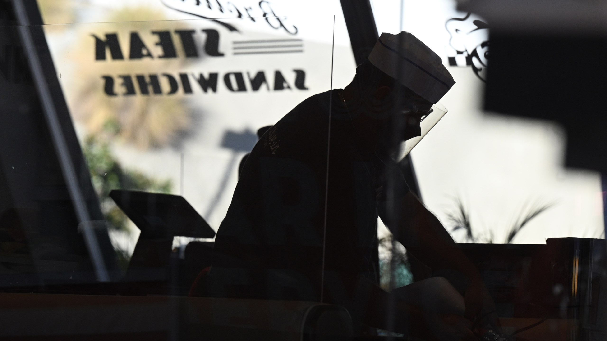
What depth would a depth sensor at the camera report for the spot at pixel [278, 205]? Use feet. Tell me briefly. I'd estimate 7.9 feet.
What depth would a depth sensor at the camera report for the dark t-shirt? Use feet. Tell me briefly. I'd estimate 7.7 feet.
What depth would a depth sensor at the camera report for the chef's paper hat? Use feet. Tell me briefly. I'd estimate 7.8 feet.
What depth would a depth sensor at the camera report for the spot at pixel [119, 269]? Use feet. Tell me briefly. I'd estimate 11.2 feet.
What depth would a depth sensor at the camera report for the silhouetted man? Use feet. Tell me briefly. I'd estimate 7.6 feet.
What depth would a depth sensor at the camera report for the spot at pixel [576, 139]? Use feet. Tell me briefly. I'd estimate 7.8 feet.
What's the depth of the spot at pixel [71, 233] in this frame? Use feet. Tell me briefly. About 11.4 feet.
